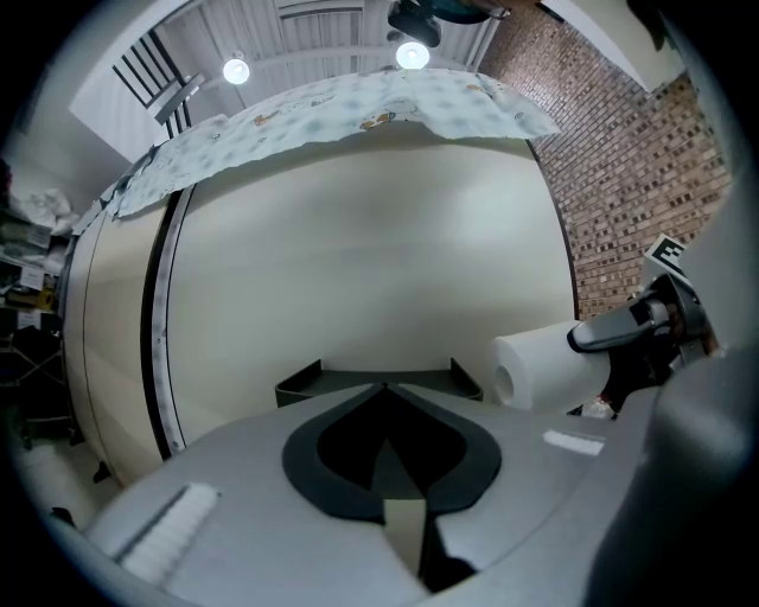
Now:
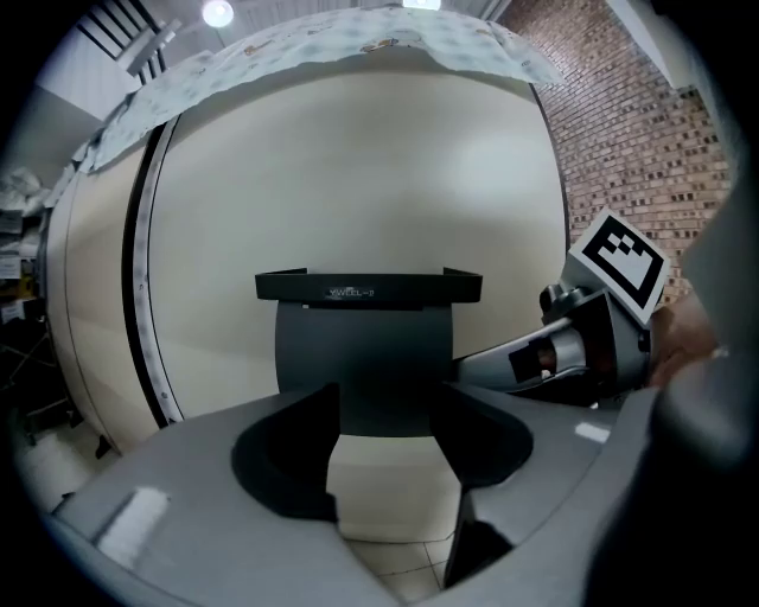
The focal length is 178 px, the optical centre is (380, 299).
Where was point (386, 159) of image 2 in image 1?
[389, 249]
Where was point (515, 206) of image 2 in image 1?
[520, 282]
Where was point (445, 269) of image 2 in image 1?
[453, 362]
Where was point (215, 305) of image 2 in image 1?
[231, 377]
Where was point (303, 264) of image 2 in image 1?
[315, 356]
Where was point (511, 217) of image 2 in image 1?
[516, 294]
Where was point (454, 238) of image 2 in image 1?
[459, 326]
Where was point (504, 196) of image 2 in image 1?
[508, 273]
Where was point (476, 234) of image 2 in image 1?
[481, 318]
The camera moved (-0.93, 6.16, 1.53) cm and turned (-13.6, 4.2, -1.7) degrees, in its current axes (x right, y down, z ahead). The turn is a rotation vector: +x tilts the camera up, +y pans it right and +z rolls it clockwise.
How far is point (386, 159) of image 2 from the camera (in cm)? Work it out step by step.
Match in image 1: (389, 249)
Lens distortion: too large to triangulate
Depth ~ 19.8 cm
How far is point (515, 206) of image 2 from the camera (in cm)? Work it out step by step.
Match in image 1: (520, 282)
Lens distortion: too large to triangulate
Depth ~ 19.9 cm
